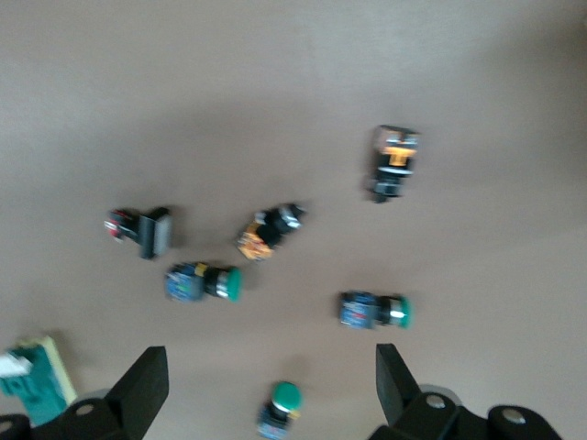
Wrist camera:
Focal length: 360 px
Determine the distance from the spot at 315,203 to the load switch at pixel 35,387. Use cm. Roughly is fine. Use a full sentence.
A straight line from the spot at 315,203 to the load switch at pixel 35,387 would be 40 centimeters long.
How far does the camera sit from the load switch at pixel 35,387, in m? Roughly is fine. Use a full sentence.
The camera is separated from the load switch at pixel 35,387 by 0.42 meters.
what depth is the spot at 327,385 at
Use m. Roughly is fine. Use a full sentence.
The spot at 327,385 is at a depth of 0.48 meters.
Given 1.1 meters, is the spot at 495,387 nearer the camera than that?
yes
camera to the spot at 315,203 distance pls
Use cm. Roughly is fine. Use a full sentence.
The camera sees the spot at 315,203 at a depth of 39 centimeters.
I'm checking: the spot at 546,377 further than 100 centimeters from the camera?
no
